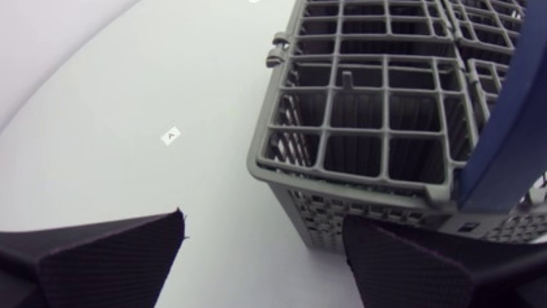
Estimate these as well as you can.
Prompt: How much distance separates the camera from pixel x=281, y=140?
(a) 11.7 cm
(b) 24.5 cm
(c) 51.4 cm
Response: a

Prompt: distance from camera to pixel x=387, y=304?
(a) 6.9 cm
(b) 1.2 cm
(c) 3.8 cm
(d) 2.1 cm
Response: a

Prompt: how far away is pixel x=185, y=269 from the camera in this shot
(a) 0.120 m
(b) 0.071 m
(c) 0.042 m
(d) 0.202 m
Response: d

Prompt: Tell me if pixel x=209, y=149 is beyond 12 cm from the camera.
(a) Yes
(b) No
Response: a

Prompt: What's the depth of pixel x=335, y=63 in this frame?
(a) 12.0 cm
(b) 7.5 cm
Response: a

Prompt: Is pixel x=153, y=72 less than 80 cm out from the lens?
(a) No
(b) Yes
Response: b

